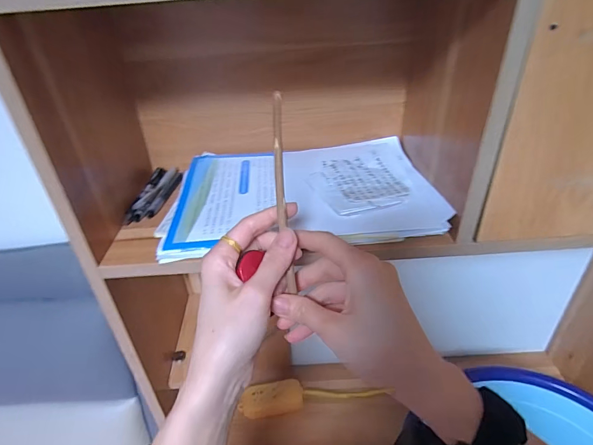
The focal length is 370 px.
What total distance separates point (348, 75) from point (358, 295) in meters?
0.378

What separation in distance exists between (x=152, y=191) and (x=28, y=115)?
205mm

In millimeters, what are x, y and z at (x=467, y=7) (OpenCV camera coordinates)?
(152, -192, 341)

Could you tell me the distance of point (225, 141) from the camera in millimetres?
554

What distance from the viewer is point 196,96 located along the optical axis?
1.680ft

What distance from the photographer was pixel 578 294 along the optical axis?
0.764 metres

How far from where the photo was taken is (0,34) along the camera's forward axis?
10.43 inches

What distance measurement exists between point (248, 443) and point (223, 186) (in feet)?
1.799

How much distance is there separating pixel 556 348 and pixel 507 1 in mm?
818

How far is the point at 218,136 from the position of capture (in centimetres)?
54.8

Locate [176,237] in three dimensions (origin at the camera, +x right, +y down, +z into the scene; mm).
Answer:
(-127, 16, 390)

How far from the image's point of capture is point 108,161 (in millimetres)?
428

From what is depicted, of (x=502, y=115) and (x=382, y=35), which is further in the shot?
(x=382, y=35)

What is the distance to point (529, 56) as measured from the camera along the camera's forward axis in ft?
0.952

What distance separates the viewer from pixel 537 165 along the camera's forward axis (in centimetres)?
34.0

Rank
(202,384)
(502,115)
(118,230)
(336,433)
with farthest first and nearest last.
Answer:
(336,433) → (118,230) → (502,115) → (202,384)

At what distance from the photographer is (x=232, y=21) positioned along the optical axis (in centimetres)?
47.2

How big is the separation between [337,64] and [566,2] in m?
0.296

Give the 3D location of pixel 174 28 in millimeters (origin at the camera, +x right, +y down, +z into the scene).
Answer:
(-150, -238, 455)

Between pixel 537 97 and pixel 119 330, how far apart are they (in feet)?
1.568

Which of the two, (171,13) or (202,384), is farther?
(171,13)

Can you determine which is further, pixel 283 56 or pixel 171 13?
pixel 283 56

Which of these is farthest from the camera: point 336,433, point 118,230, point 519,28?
point 336,433
